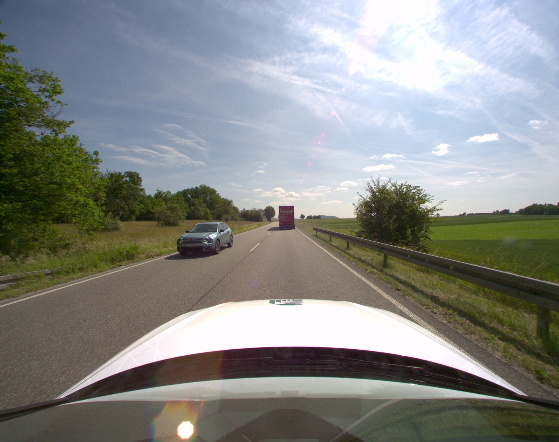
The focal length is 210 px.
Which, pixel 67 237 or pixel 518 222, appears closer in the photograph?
pixel 67 237

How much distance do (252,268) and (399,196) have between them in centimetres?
1362

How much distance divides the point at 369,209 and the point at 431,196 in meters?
4.57

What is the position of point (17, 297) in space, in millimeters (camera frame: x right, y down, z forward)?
(-5796, 1674, 4557)

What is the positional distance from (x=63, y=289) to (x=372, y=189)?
18306 mm

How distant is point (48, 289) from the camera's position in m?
5.12

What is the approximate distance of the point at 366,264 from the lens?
6.88m

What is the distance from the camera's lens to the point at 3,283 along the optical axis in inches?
189

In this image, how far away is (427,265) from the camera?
442 cm

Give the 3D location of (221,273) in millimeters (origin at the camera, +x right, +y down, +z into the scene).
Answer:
(-1811, 1569, 6153)

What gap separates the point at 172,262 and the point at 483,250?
87.8 feet

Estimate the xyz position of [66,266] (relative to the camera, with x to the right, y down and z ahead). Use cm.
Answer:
(-635, 135, 614)

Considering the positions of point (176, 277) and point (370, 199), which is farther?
point (370, 199)

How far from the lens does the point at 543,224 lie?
57.0 metres

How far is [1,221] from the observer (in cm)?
797

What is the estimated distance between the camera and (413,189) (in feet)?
52.4

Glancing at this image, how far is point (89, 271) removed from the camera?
262 inches

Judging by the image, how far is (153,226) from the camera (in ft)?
137

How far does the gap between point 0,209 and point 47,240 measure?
6.53 m

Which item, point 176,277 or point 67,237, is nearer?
point 176,277

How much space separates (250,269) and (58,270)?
17.6 ft

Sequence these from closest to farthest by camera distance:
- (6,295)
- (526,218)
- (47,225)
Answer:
(6,295) < (47,225) < (526,218)

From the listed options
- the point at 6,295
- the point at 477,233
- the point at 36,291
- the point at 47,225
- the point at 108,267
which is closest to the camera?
the point at 6,295
